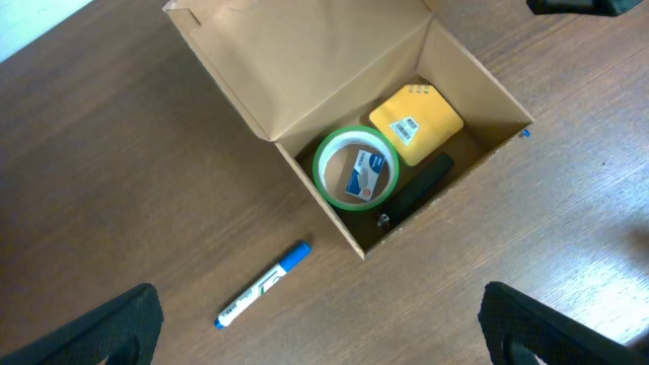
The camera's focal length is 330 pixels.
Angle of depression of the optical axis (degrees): 79°
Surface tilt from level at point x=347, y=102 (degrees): 88°
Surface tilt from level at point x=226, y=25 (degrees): 10°
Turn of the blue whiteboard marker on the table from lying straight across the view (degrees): 41°
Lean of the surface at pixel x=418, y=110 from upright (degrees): 88°
